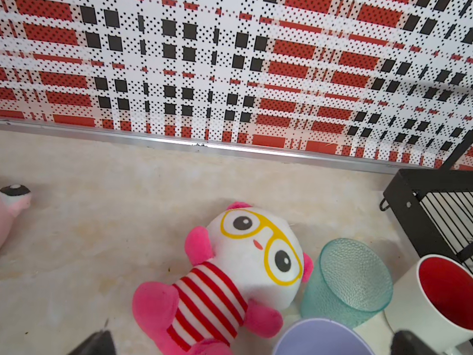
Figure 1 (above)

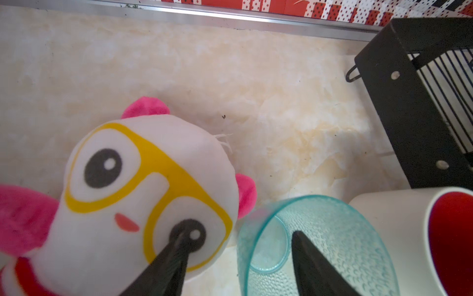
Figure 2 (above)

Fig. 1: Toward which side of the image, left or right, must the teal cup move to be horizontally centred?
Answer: left
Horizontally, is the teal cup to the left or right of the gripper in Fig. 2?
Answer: right
